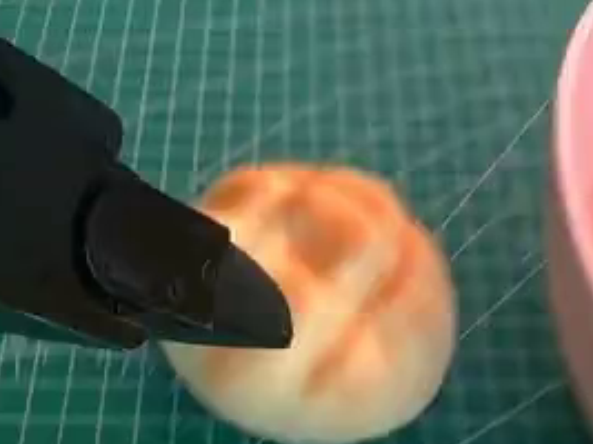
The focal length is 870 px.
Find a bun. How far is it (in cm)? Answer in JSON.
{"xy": [318, 307], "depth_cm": 19.9}
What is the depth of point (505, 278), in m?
0.266
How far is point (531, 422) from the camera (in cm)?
23.8
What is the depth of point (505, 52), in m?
0.326
